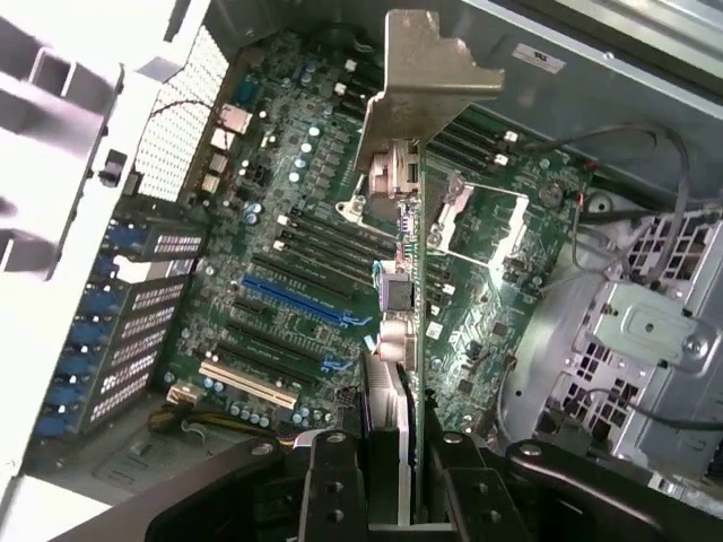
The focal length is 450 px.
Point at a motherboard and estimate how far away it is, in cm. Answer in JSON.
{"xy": [279, 316], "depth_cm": 38.2}
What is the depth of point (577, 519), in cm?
9.0
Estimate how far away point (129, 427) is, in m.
0.321
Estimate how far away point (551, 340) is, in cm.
40.6
